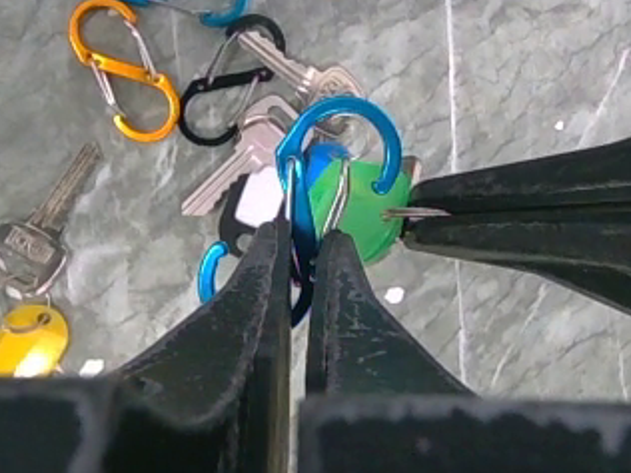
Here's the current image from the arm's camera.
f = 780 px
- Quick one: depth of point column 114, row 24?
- Close to 10.2 inches.
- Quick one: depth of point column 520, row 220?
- Close to 5.3 inches.
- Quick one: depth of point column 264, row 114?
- Close to 10.8 inches.
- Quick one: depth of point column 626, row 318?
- Close to 13.3 inches.
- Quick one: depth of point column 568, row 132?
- Close to 12.5 inches.
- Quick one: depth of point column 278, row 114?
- Close to 10.9 inches.
